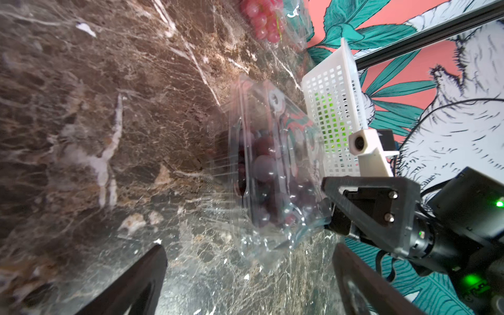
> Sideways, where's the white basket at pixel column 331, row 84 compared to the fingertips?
right: 17.5 cm
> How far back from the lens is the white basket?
36.6 cm
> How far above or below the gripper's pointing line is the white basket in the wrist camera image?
up: 4.0 cm
